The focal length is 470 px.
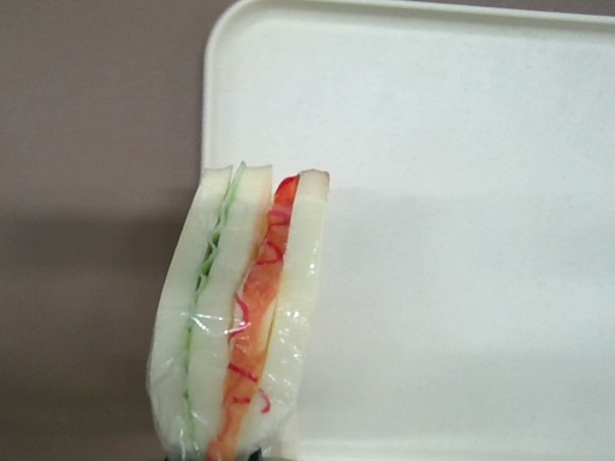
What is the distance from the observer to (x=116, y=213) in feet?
0.832

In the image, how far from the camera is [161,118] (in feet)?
0.816

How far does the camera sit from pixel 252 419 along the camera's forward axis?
0.125 meters

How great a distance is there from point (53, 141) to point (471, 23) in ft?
0.750

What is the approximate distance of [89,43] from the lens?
241mm

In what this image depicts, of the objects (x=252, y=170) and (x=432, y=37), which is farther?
(x=432, y=37)

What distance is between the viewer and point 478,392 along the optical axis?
0.921 feet

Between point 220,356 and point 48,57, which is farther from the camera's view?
point 48,57

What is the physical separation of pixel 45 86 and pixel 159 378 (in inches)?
7.44

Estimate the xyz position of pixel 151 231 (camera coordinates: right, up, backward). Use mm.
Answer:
(-87, -1, -256)

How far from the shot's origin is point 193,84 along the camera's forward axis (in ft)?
0.812

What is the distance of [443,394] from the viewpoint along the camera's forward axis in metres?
0.279

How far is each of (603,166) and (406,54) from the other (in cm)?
12.7

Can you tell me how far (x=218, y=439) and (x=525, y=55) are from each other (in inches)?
9.58

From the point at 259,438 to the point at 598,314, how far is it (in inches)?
9.51

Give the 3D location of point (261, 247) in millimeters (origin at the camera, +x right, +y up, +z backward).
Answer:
(-15, -6, -153)

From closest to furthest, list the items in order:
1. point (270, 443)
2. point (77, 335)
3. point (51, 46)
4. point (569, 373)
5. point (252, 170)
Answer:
point (270, 443), point (252, 170), point (51, 46), point (77, 335), point (569, 373)

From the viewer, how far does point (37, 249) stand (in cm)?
25.3

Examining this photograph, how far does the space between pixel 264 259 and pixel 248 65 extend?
5.29 inches

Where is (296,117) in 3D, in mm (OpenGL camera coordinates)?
(-6, 59, -250)

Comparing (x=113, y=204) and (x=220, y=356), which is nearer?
(x=220, y=356)

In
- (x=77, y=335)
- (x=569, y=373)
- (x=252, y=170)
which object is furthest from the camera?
(x=569, y=373)

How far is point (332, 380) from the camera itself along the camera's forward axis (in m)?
0.271
